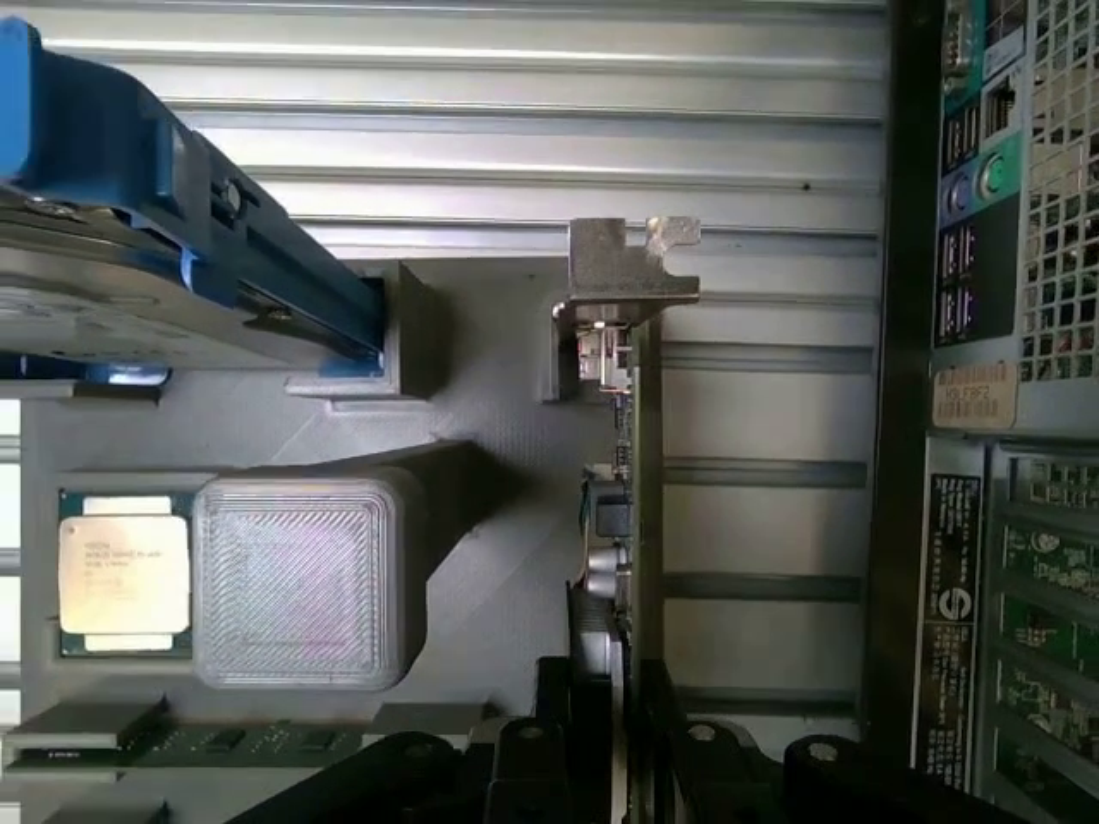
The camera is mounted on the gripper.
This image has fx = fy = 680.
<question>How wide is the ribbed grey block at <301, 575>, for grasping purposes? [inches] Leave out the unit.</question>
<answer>1.2</answer>
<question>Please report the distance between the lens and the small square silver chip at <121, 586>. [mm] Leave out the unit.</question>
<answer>213</answer>
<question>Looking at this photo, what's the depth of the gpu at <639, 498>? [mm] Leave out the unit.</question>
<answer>141</answer>
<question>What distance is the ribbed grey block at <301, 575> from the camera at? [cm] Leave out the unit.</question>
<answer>8.7</answer>
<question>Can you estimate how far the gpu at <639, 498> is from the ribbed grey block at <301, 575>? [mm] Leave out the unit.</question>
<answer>74</answer>
